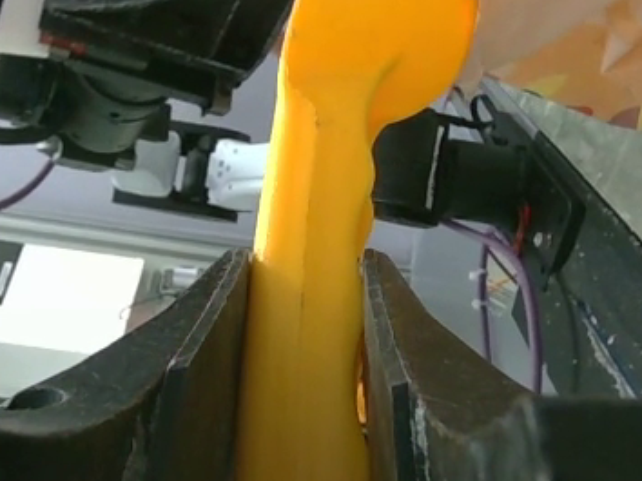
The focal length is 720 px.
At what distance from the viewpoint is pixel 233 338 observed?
110 mm

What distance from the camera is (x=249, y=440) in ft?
0.387

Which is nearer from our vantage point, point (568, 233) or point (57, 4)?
point (57, 4)

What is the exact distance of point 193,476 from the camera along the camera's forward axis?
8.4 centimetres

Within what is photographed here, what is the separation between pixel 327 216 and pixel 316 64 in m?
0.038

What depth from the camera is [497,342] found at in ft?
1.883

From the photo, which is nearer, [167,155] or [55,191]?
[167,155]

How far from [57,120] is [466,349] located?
361mm

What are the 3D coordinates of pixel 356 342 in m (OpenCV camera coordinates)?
(0.006, 0.018, 0.128)

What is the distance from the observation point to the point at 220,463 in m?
0.102

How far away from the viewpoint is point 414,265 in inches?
35.00

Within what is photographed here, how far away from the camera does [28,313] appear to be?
3.248 m

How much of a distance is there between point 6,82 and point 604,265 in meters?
0.352

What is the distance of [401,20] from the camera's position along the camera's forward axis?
0.534 ft

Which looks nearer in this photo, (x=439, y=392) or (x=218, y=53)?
(x=439, y=392)

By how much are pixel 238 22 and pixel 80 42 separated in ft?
0.235

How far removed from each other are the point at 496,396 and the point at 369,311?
36 millimetres

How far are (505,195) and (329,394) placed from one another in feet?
1.440

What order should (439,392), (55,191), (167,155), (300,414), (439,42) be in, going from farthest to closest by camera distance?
1. (55,191)
2. (167,155)
3. (439,42)
4. (300,414)
5. (439,392)

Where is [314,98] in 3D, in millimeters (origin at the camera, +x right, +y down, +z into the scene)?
(-1, -31, 153)

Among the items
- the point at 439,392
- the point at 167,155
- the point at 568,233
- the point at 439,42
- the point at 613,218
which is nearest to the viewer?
the point at 439,392

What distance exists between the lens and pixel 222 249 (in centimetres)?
84.8

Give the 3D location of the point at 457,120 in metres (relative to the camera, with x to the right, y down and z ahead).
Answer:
(0.110, -0.096, 0.565)
